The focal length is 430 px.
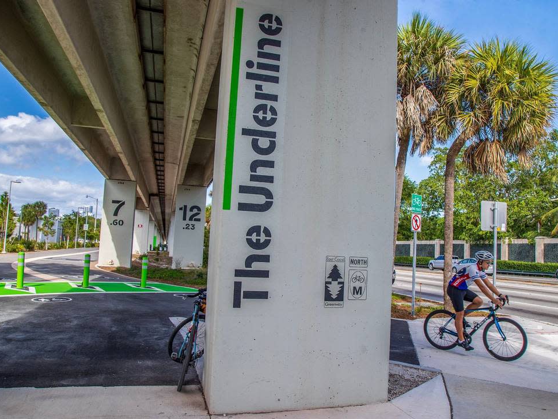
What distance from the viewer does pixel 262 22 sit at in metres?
4.47

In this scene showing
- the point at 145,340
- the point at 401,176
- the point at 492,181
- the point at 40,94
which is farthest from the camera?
the point at 492,181

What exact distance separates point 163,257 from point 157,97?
26921 mm

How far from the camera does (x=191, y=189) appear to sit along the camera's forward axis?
89.1 feet

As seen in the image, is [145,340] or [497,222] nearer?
[145,340]

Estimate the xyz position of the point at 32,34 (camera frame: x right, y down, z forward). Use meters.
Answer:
(-5.44, -3.86, 9.78)

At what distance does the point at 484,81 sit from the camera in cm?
1137

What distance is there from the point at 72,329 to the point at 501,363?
727 cm

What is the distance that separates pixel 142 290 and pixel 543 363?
37.6ft

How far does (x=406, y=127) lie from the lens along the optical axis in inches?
481

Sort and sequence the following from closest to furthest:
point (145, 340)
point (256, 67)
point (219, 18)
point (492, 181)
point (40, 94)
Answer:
point (256, 67) < point (219, 18) < point (145, 340) < point (40, 94) < point (492, 181)

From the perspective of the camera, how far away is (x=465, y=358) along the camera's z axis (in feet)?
22.9

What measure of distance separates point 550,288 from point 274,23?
82.9 feet

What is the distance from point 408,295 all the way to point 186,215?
593 inches

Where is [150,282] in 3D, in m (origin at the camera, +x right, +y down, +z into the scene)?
(-5.16, 2.93, 17.52)

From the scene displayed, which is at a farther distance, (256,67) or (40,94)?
(40,94)

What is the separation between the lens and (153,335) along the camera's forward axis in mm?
7574

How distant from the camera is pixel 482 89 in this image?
1152cm

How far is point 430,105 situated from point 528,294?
41.5 ft

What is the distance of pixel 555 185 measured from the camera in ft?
141

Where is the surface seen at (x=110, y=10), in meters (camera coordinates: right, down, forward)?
(-3.25, -3.85, 8.50)

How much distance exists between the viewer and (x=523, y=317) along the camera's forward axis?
12643 mm
